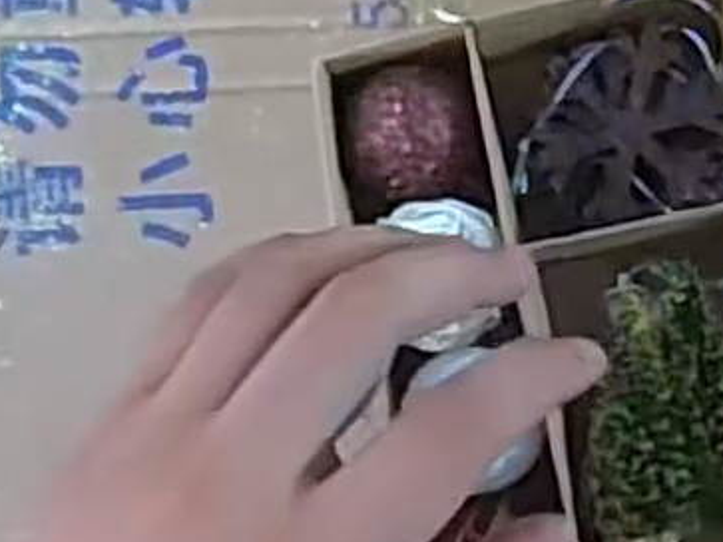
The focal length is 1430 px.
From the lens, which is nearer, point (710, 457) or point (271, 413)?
point (271, 413)

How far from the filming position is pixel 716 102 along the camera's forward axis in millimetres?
389

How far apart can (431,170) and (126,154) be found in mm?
203

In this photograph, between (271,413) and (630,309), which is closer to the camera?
(271,413)

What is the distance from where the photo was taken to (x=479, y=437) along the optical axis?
11.28 inches

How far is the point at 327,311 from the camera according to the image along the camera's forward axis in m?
0.29

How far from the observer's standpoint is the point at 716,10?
0.38 metres

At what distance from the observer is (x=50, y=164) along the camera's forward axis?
0.56m

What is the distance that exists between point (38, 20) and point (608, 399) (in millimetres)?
294

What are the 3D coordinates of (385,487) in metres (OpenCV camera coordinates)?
(0.005, 0.042, 0.281)

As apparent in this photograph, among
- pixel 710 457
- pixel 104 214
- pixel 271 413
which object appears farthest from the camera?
pixel 104 214

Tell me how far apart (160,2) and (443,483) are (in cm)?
32.4

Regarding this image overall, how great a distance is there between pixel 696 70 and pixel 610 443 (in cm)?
10.6

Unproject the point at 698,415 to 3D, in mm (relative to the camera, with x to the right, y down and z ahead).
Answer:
(89, 38, 371)

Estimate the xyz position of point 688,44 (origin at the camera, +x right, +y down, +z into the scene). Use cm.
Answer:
(9.0, -6.3, 38.9)

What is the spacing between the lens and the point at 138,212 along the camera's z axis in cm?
55.2

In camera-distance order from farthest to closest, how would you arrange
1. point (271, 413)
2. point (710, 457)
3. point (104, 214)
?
point (104, 214) > point (710, 457) > point (271, 413)

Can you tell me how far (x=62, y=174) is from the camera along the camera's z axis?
556mm

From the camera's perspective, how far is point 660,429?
37.1 cm

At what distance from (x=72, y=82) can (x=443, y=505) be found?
326 millimetres

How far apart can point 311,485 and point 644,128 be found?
0.16 meters

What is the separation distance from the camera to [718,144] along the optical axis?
391 mm
